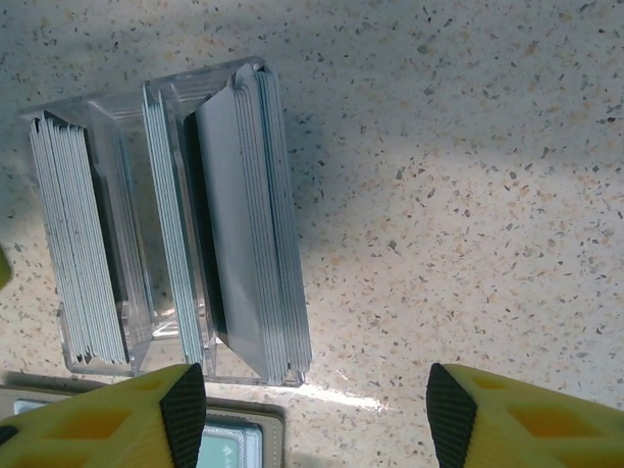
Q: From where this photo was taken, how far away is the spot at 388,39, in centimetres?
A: approx. 16.9 centimetres
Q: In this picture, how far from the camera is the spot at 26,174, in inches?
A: approx. 7.8 inches
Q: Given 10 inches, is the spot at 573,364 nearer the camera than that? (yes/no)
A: yes
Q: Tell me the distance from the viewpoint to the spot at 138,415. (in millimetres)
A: approx. 67 millimetres
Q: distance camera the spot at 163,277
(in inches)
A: approx. 7.7 inches
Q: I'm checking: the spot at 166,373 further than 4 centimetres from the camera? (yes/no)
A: yes
